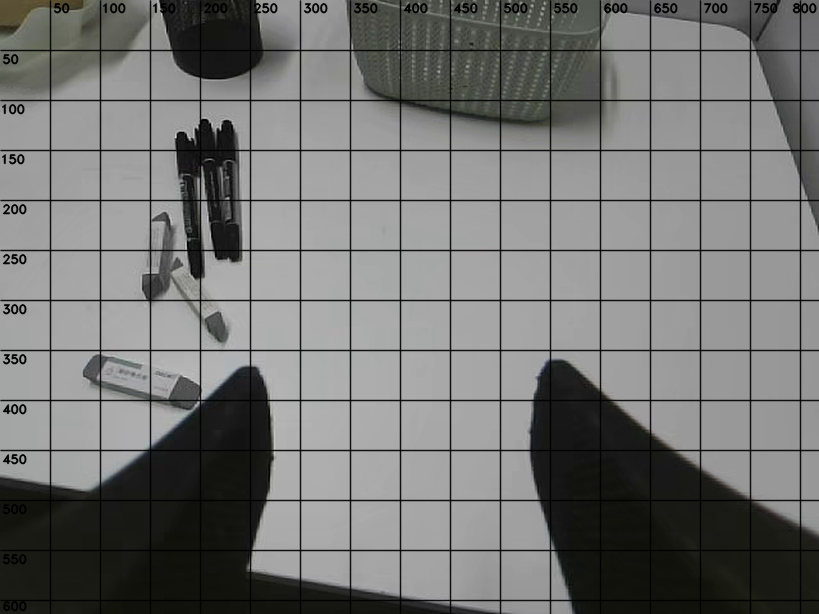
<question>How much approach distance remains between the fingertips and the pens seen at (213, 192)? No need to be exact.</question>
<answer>332 mm</answer>
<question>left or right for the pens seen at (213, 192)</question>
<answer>Left</answer>
